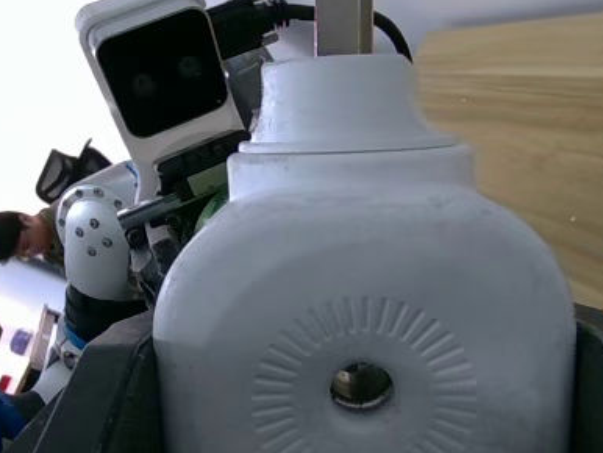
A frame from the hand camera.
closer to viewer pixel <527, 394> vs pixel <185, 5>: pixel <527, 394>
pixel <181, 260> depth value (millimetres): 80
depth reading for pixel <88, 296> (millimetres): 332
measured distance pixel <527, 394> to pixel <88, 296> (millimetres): 295
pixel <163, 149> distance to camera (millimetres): 217
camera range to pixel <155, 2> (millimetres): 196
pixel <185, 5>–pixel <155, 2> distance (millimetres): 9
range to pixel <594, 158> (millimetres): 416
